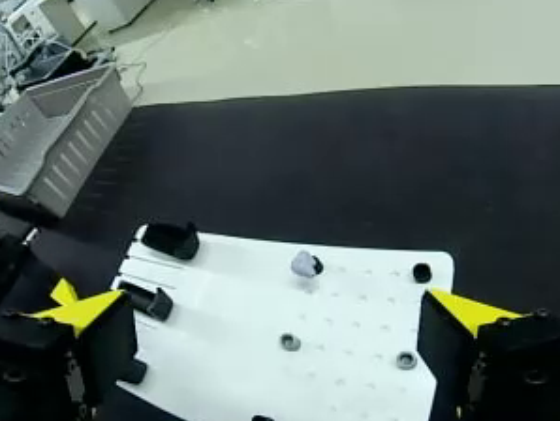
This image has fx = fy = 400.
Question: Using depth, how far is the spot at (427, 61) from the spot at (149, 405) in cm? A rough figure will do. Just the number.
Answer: 162

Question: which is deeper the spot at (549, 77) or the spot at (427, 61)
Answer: spot at (427, 61)

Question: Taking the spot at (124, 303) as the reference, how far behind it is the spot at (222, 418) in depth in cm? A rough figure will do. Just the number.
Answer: 15

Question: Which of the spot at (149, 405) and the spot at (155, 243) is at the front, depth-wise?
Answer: spot at (149, 405)

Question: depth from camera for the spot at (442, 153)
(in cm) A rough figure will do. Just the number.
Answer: 31

